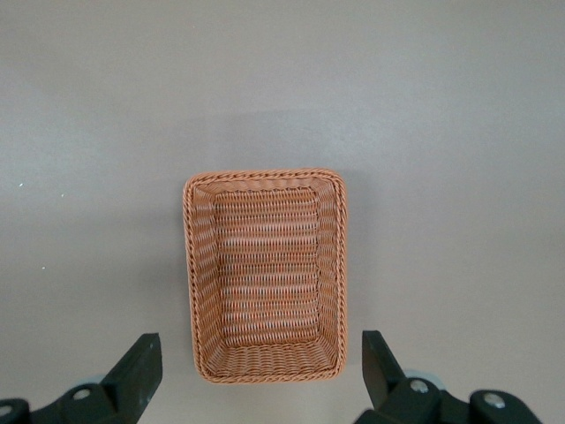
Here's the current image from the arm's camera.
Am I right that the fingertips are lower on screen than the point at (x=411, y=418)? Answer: No.
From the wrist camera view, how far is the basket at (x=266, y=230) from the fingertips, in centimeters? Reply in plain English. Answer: The distance from the fingertips to the basket is 40.7 cm.
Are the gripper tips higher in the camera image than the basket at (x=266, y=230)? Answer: No.
